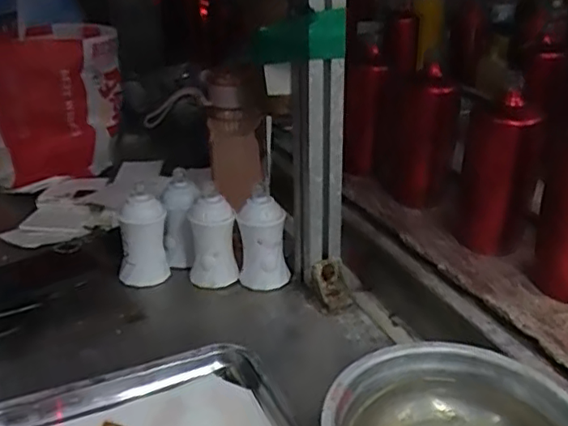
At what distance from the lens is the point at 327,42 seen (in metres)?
0.593

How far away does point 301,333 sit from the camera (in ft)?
2.128

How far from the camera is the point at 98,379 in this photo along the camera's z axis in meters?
0.541

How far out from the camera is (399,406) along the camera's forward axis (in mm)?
509

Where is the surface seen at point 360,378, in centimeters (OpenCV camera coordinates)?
(6.4, 13.8, 50.7)

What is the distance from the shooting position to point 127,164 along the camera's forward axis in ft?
3.304

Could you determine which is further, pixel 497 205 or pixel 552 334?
pixel 497 205

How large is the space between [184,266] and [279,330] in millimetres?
166

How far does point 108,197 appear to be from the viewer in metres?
0.875

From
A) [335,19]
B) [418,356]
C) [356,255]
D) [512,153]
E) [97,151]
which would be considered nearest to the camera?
[418,356]

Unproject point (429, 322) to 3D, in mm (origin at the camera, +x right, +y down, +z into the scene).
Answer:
(164, 123, 684)

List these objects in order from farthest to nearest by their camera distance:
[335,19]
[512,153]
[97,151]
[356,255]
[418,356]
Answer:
[97,151] → [356,255] → [512,153] → [335,19] → [418,356]

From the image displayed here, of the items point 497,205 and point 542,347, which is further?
point 497,205

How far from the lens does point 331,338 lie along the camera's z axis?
0.629 metres

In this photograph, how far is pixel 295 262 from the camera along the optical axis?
0.704 metres

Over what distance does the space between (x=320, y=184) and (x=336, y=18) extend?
17.3 centimetres

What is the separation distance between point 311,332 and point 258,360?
94mm

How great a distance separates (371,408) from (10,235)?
57.6 cm

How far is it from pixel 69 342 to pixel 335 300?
0.288 meters

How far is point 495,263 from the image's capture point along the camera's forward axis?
71.5cm

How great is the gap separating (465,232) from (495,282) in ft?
0.363

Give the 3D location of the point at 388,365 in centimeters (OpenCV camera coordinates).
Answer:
(9.0, 13.1, 52.2)
